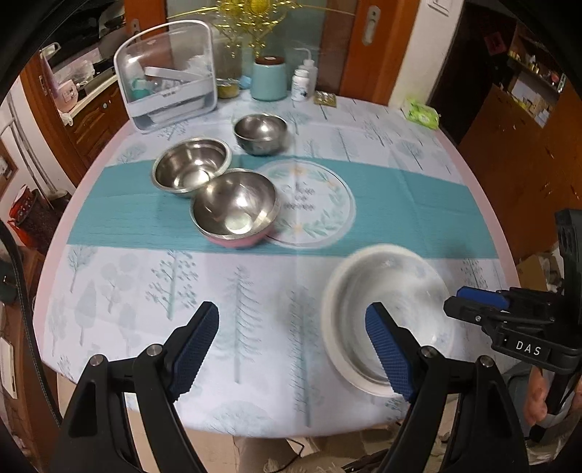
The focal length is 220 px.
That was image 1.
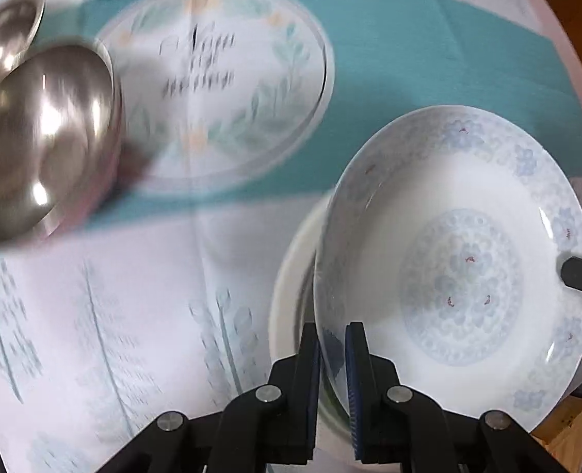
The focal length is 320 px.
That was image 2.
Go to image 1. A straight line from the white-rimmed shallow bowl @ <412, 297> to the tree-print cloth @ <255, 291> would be 233 mm long.
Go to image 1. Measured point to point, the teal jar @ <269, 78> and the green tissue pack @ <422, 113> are 540 mm apart.
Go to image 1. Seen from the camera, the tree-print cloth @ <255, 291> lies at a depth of 301 mm.
